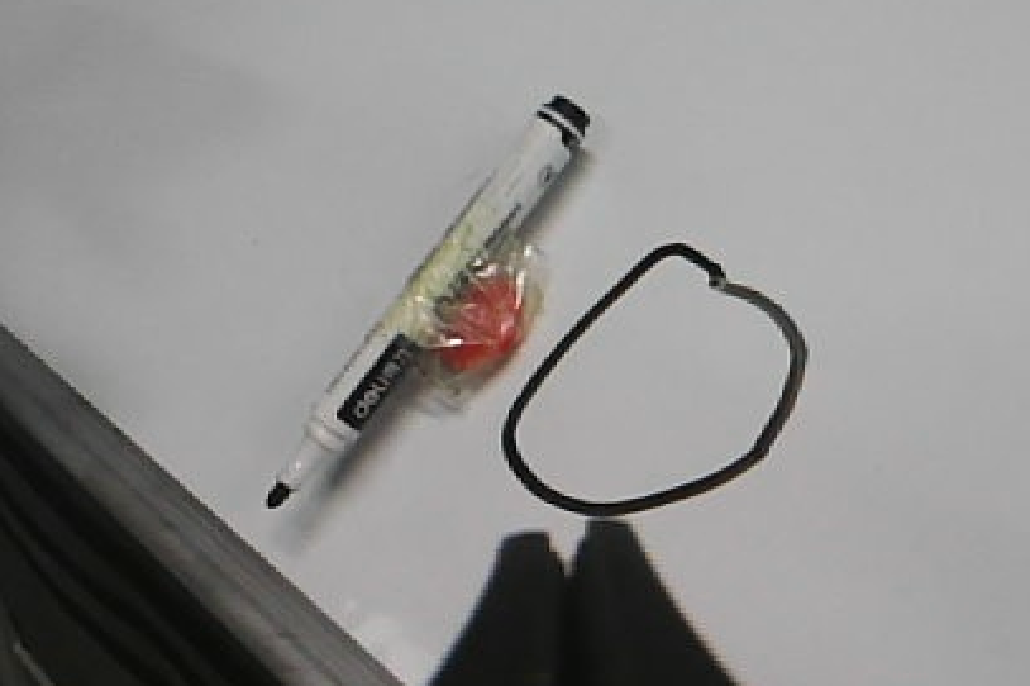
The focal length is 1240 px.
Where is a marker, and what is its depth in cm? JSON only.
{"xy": [550, 143], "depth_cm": 35.0}
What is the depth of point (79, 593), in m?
0.644
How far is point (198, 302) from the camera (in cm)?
41.9
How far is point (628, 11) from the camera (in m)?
0.386
